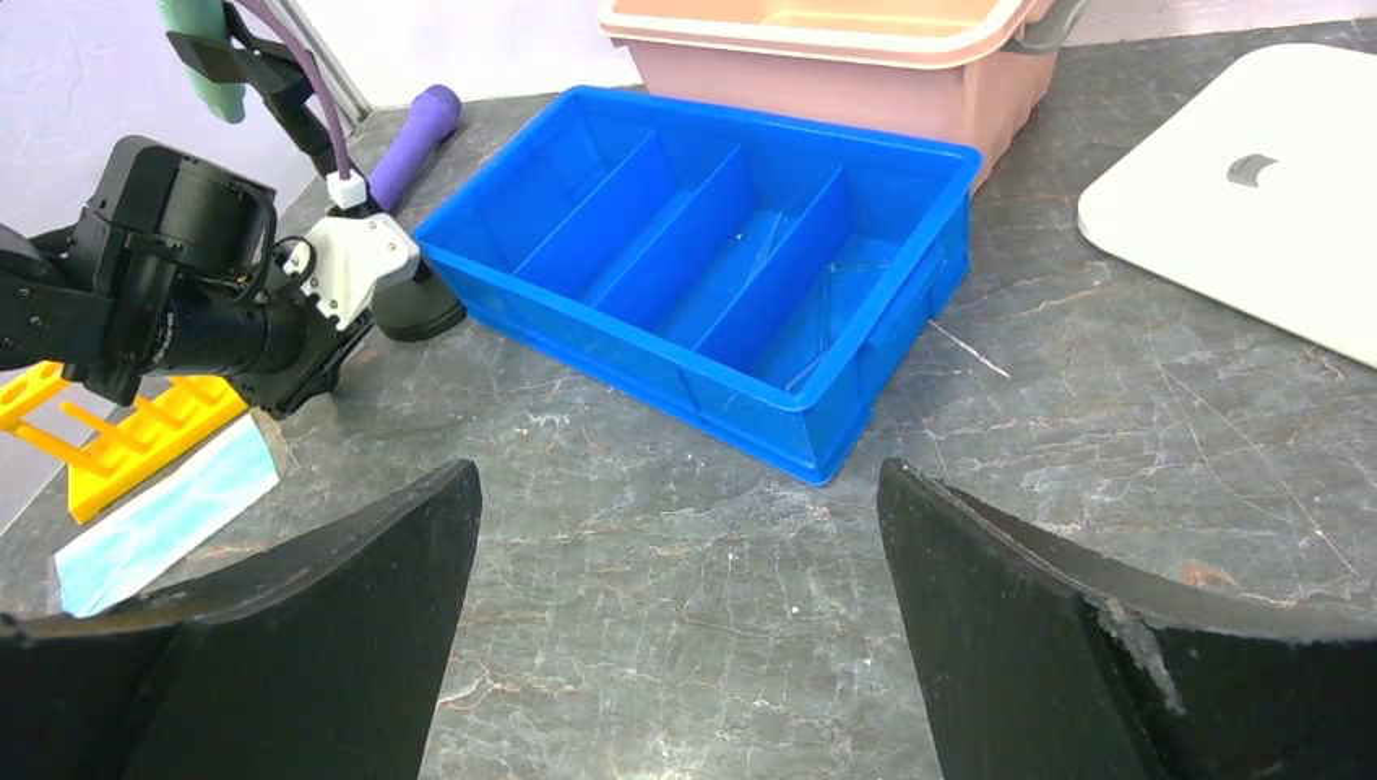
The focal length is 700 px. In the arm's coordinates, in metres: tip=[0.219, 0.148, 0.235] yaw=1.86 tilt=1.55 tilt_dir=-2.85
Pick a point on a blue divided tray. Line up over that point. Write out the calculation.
Blue divided tray: pixel (710, 247)
Spot straight below the gripper: (828, 721)
Error right in the picture ≈ -0.043 m
Error up in the picture ≈ 0.318 m
Picture right, in the arm's axes = (cos(yaw), sin(yaw)) = (cos(1.86), sin(1.86)) = (-0.285, 0.958)
Picture up, in the arm's axes = (-sin(yaw), cos(yaw)) = (-0.958, -0.285)
Move = error right × picture right + error up × picture up = -0.043 × (-0.285, 0.958) + 0.318 × (-0.958, -0.285) = (-0.292, -0.132) m
Goal = tip + move = (0.219, 0.148) + (-0.292, -0.132) = (-0.073, 0.016) m
Length of the move = √((-0.292)² + (-0.132)²) = 0.320 m
Lined up already (within 0.02 m)? 0.320 ≥ 0.02, so no
